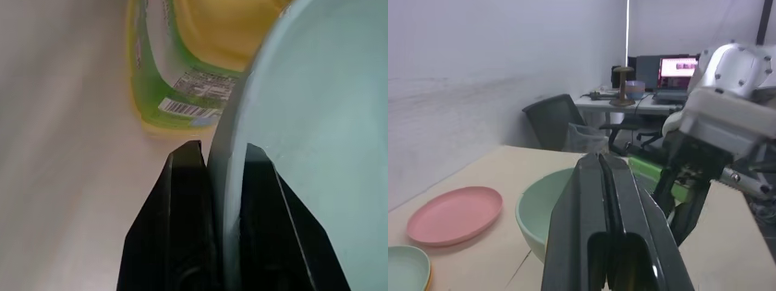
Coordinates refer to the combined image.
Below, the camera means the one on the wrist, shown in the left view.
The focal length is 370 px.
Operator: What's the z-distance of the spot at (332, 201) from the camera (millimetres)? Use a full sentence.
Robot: The spot at (332, 201) has a depth from the camera of 132 millimetres.
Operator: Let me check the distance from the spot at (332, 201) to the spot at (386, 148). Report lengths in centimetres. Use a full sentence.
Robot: The actual distance between the spot at (332, 201) and the spot at (386, 148) is close to 3.1 centimetres.
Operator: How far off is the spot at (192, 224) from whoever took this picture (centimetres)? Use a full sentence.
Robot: Seen from the camera, the spot at (192, 224) lies at a depth of 6.1 centimetres.
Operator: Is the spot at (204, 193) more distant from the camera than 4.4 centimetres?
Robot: yes
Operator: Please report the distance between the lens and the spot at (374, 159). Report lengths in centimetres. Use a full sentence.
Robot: In this image, the depth of the spot at (374, 159) is roughly 13.7 centimetres.
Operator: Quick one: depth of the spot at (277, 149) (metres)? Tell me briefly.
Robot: The depth of the spot at (277, 149) is 0.117 metres.
